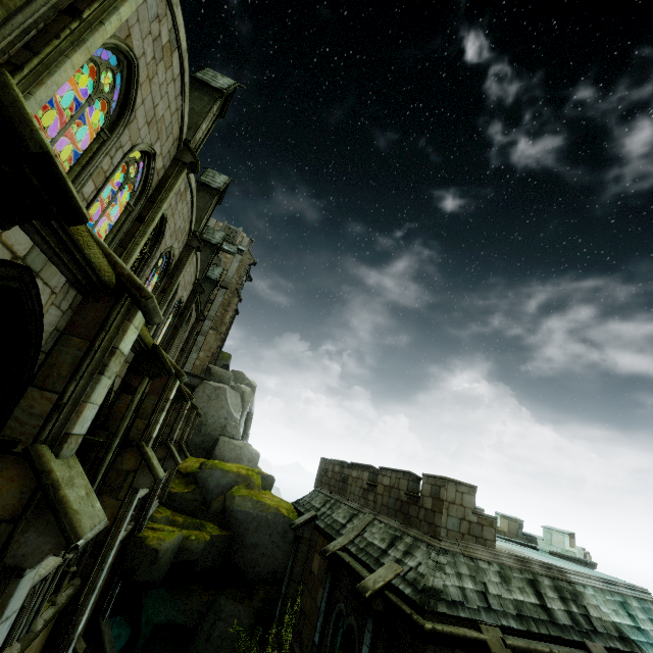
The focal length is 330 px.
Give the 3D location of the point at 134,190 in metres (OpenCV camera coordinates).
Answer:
(-6.33, -4.48, 10.74)

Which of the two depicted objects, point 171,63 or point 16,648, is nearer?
point 16,648

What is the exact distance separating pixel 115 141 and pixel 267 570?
839 inches

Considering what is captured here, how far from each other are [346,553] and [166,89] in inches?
698

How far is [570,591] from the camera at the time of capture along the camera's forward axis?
1090 cm

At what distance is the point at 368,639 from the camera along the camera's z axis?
9.71m

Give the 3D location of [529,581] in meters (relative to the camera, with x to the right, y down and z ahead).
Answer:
(6.54, 8.22, 10.54)

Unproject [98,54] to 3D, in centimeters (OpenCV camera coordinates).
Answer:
(-737, -878, 1055)

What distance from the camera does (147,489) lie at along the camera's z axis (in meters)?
13.5

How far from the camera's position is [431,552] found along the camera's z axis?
10242 millimetres

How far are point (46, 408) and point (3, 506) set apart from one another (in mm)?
1020

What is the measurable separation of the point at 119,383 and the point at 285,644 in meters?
16.1

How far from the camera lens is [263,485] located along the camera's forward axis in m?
23.3

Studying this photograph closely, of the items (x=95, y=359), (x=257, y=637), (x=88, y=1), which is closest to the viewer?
(x=95, y=359)

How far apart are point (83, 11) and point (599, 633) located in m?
20.1

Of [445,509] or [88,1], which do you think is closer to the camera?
[88,1]

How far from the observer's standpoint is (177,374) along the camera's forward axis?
980cm

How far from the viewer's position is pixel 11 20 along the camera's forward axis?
16.3ft

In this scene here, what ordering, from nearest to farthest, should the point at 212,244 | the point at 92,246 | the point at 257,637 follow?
the point at 92,246
the point at 257,637
the point at 212,244

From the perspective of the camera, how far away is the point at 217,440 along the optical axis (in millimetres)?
27109

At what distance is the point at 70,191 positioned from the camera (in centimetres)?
209

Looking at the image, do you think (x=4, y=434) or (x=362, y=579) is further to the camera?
(x=362, y=579)

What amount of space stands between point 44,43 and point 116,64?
2.96m
